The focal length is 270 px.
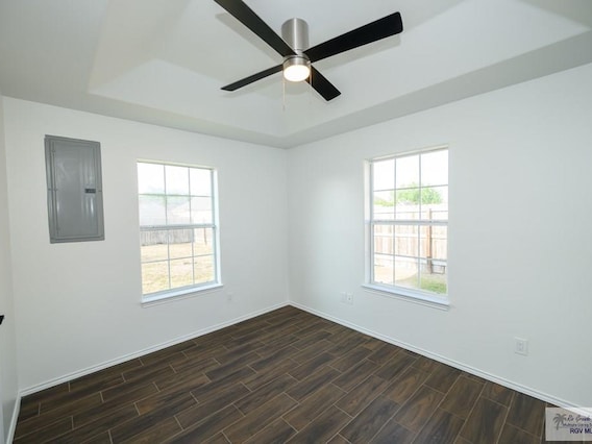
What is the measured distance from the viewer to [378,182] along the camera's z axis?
10.8 ft

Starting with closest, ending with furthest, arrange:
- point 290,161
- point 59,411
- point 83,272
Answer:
point 59,411
point 83,272
point 290,161

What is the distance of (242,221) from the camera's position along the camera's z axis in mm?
3771

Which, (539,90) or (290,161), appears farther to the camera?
(290,161)

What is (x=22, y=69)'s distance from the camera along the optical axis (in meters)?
1.79

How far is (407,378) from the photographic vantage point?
96.9 inches

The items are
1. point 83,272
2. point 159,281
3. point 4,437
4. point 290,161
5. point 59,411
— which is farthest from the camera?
point 290,161

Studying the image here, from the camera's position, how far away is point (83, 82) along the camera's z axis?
2011 millimetres

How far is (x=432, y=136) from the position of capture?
8.89 feet

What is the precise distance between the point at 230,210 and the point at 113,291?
5.32 ft

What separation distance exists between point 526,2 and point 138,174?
3539 millimetres

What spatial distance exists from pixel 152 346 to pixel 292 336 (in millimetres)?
1599

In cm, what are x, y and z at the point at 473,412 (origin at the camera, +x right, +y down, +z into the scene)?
(134, 143, 204)

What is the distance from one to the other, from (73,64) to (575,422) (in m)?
4.33

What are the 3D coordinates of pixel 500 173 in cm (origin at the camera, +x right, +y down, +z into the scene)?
(176, -42, 234)

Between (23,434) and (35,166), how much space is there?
206 cm

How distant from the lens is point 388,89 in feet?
8.13

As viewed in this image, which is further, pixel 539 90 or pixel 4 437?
pixel 539 90

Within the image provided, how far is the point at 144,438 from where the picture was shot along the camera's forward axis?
1.81 meters

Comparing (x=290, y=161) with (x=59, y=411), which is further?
(x=290, y=161)

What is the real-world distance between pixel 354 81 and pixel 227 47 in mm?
1253

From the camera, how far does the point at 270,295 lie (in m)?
4.13

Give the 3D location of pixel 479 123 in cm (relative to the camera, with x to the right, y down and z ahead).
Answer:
(164, -88, 242)
